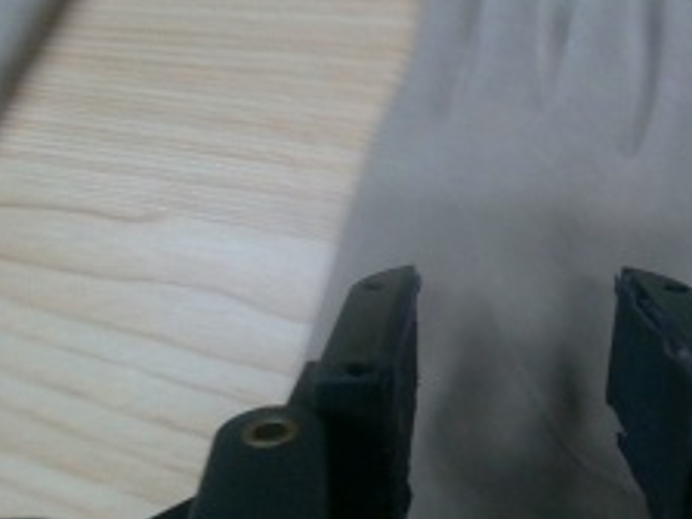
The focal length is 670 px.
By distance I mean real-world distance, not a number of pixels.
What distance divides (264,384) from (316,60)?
88 mm

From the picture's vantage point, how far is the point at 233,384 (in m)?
0.139

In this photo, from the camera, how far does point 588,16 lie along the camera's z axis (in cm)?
16.5

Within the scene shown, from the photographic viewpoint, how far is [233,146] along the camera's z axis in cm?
17.0

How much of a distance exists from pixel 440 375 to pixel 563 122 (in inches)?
2.68

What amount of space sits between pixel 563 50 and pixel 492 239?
5.7 cm

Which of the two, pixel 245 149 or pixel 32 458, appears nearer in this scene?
pixel 32 458

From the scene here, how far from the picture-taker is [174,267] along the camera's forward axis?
0.513ft

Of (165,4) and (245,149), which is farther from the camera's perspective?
(165,4)

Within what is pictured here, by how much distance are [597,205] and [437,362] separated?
0.150ft

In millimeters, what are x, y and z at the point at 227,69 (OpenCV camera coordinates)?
(-30, -49, 184)

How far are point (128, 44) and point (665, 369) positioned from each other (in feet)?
0.562

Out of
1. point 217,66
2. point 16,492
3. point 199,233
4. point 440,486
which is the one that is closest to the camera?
point 440,486

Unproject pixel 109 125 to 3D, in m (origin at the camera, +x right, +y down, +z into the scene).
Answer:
(-0.059, -0.034, 0.183)

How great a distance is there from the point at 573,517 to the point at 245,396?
0.067 m

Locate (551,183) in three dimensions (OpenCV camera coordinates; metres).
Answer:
(0.045, -0.016, 0.141)

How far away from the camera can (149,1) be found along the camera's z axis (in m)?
0.205

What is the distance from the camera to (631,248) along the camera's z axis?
120 millimetres

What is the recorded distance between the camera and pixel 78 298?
0.518 feet

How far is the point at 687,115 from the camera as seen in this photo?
14.2 cm

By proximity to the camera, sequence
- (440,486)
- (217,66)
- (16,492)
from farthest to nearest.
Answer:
(217,66), (16,492), (440,486)

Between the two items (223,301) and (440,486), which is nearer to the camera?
(440,486)

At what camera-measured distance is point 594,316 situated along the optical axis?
0.372 ft
